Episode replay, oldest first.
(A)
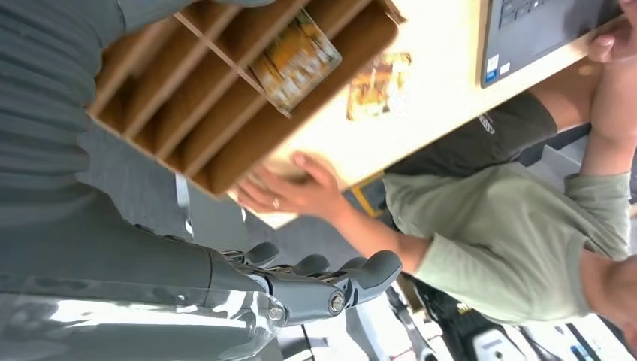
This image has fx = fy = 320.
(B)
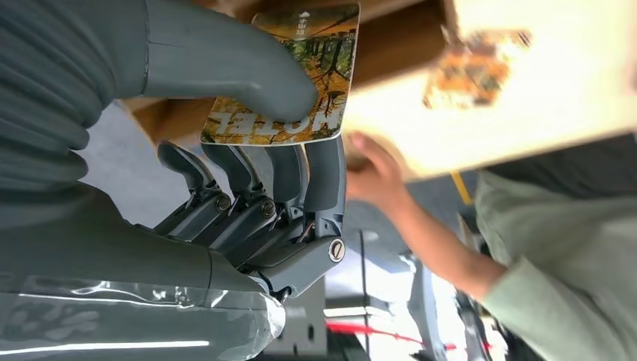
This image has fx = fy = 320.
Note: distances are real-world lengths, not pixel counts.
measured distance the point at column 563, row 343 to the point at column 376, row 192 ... 33.6 cm
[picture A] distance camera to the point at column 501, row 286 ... 56.2 cm
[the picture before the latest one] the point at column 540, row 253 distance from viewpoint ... 58.3 cm
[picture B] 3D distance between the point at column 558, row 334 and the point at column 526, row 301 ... 5.8 cm
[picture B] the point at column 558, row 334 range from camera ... 45.2 cm
